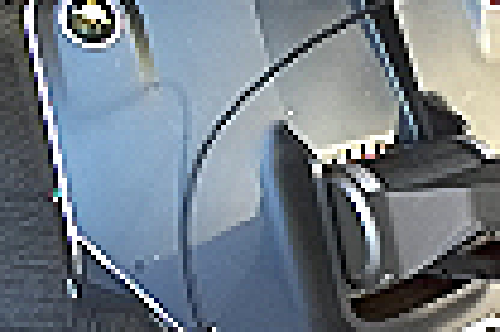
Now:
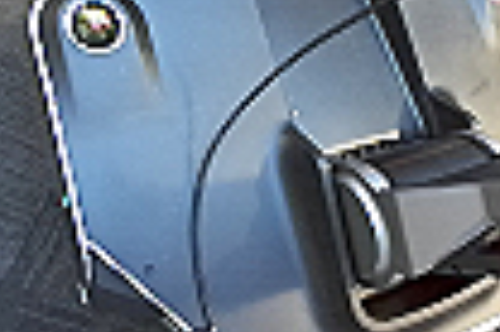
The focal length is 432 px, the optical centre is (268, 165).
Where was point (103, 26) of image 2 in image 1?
moved
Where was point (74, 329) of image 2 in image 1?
out of view
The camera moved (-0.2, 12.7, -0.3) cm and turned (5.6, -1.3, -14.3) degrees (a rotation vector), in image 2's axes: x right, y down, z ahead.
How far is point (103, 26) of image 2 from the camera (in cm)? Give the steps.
Match in image 1: it moved, so can't triangulate
Depth: about 38.6 cm
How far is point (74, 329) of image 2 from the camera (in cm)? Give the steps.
Match in image 1: out of view, so can't triangulate
Depth: about 65.0 cm
